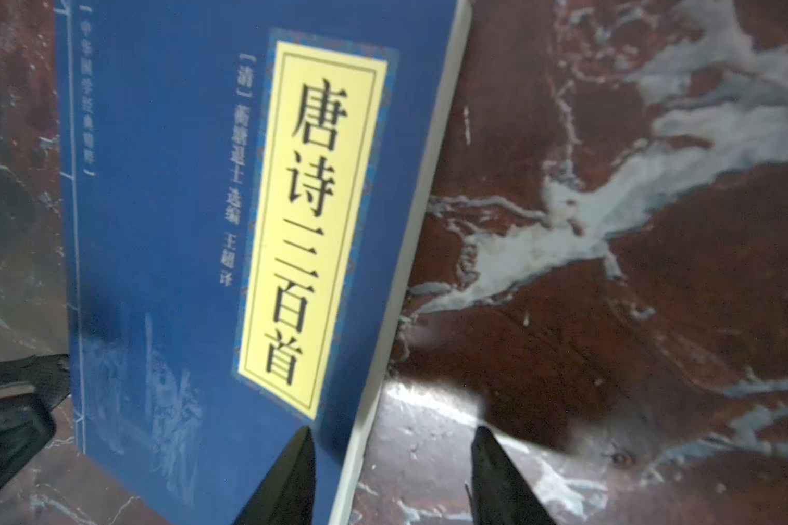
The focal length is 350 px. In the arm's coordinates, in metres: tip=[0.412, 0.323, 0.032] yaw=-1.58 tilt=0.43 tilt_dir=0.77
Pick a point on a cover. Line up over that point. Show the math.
Cover: at (169, 208)
Spot straight below the gripper: (407, 409)
Error right in the picture ≈ -0.074 m
Error up in the picture ≈ 0.057 m
Picture right, in the arm's axes = (cos(yaw), sin(yaw)) = (cos(-1.58), sin(-1.58)) = (-0.009, -1.000)
Picture up, in the arm's axes = (-sin(yaw), cos(yaw)) = (1.000, -0.009)
Move = error right × picture right + error up × picture up = -0.074 × (-0.009, -1.000) + 0.057 × (1.000, -0.009) = (0.058, 0.073) m
Goal = tip + move = (0.412, 0.323) + (0.058, 0.073) = (0.470, 0.396) m
Length of the move = √(0.058² + 0.073²) = 0.093 m
Already lined up (within 0.02 m)? 0.093 ≥ 0.02, so no
